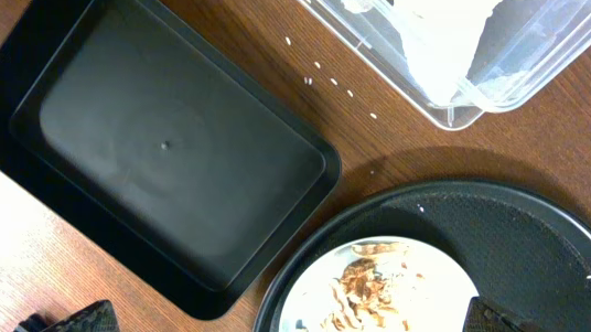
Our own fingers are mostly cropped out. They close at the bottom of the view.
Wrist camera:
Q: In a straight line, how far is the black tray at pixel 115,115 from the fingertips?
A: 29.7 centimeters
